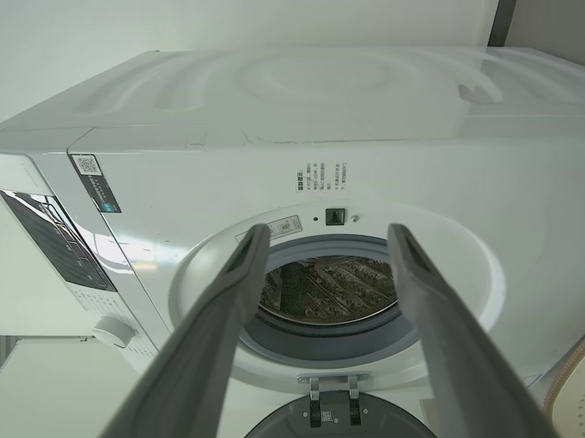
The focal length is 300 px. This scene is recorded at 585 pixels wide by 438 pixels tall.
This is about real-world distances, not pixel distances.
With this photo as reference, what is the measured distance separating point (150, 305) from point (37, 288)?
1.177 m

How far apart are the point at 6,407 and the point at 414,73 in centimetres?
181.8

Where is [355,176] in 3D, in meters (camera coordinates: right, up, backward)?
(0.061, 0.042, -0.286)

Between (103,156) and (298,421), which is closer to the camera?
(103,156)

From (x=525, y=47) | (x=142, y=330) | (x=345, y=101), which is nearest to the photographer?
(x=345, y=101)

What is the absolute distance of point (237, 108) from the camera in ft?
1.149

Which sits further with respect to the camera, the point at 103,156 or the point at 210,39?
the point at 210,39

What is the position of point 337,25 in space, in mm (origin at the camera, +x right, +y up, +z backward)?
(111, 480, -722)

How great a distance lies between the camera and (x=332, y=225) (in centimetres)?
35.0

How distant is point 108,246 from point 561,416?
0.694 meters

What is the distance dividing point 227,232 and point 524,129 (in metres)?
0.332

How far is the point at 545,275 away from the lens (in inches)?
14.57

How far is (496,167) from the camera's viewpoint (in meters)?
0.273

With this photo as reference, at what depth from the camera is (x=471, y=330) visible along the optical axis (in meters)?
0.064

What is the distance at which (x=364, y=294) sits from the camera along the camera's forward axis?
2.623 ft

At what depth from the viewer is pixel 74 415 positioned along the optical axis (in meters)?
1.218

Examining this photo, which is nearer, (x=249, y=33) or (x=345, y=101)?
(x=345, y=101)

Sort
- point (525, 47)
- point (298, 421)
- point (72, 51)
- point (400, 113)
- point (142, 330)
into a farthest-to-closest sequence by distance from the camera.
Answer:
1. point (72, 51)
2. point (525, 47)
3. point (298, 421)
4. point (142, 330)
5. point (400, 113)

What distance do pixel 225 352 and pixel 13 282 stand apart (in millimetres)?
1598

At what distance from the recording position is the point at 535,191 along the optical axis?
0.287 m

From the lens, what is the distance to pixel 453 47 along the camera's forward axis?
0.686 m

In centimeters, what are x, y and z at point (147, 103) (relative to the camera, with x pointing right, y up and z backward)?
(-17.7, 14.2, -38.2)

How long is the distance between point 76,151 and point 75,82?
2.278ft
